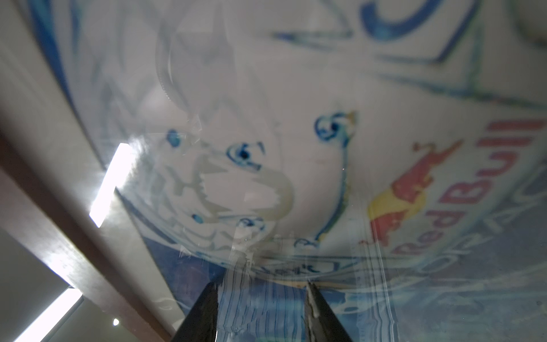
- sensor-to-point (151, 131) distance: 5.5 centimeters
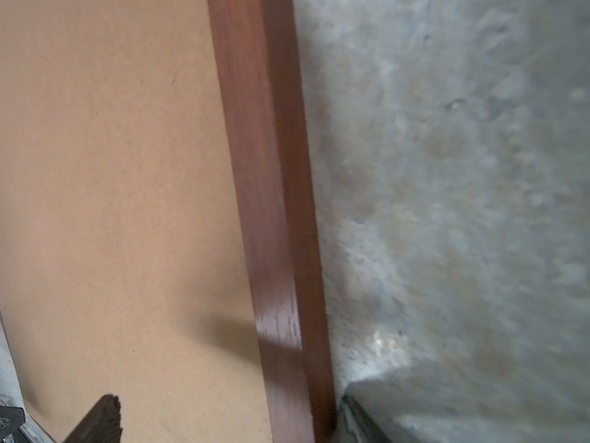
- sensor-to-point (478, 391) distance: 8.0 centimeters
